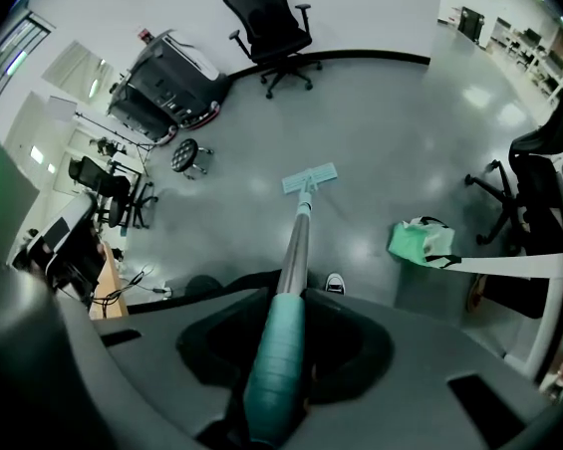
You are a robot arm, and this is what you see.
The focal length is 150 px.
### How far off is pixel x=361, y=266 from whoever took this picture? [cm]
75.1 centimeters

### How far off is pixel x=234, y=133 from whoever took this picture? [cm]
125.3 centimeters

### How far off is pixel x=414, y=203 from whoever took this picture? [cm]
69.0 centimeters

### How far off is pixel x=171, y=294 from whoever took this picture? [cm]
120.5 centimeters

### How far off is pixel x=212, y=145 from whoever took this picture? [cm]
133.5 centimeters

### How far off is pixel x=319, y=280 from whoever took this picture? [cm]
81.8 centimeters

